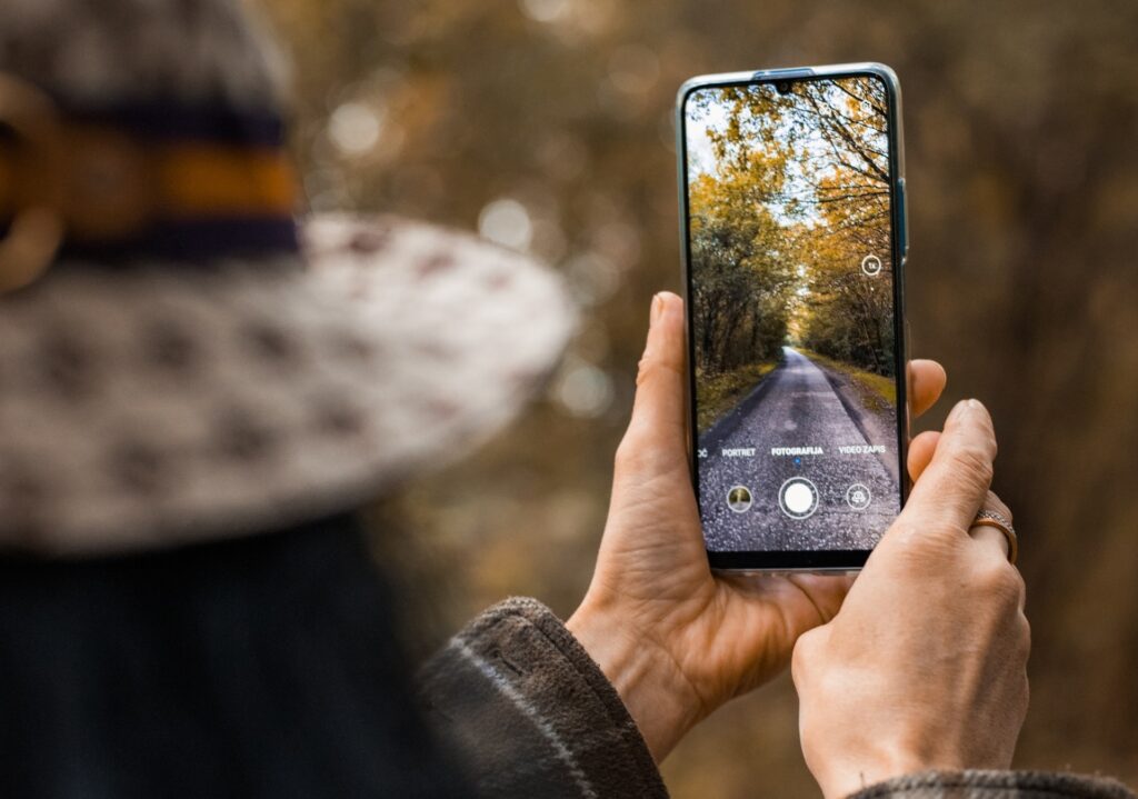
**Measure the spot at <243, 347> to the smartphone at <796, 313>, straight line. (in mm) Just the number.**
268

**distance camera the smartphone at <796, 313>
(in mm) Just the number.**
589

**please estimate depth for the spot at <898, 396>
(in mm) Just the number.**
583

